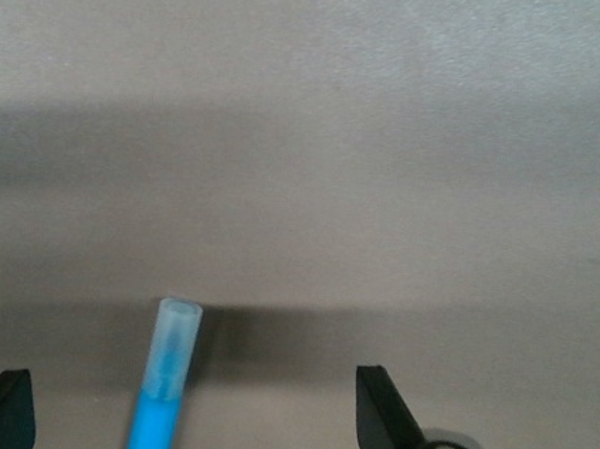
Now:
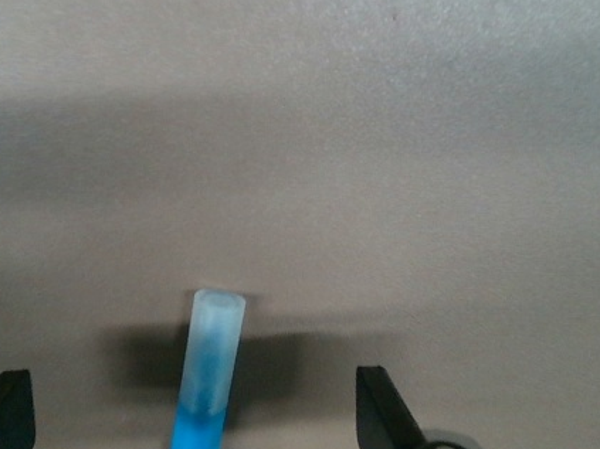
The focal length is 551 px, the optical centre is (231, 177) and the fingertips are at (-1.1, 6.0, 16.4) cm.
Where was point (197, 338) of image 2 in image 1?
[159, 337]
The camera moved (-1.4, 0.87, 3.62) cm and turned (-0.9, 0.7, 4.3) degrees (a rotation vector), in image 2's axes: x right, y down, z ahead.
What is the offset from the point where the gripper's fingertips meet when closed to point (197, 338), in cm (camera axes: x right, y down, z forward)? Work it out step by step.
Same point in image 1: (159, 337)
Lens distortion: small
Without the rotation = (159, 337) rotated by (0.9, -0.7, -4.3) degrees = (164, 333)
Disparity in x = 164 - 197 = -33 px
Pixels from centre = 164 - 231 = -67 px
Depth = (focal length * move right - pixels from centre * move ahead) / disparity = (551 * (-1.4) - (-67) * 3.62) / (-33) = (-771.4 - (-242.54)) / (-33) = -528.86 / (-33) = 16.0 cm
Right of the camera = (x - centre x) * depth / focal length = (197 - 231) * 16.0 / 551 = -1.0 cm
Down from the camera = (y - centre y) * depth / focal length = (338 - 177) * 16.0 / 551 = 4.7 cm
Offset = (right, down, depth) - fingertips = (-1.0, 4.7, 16.0) - (-1.1, 6.0, 16.4) = (0.1, -1.3, -0.4) cm
Between the fingers? maybe
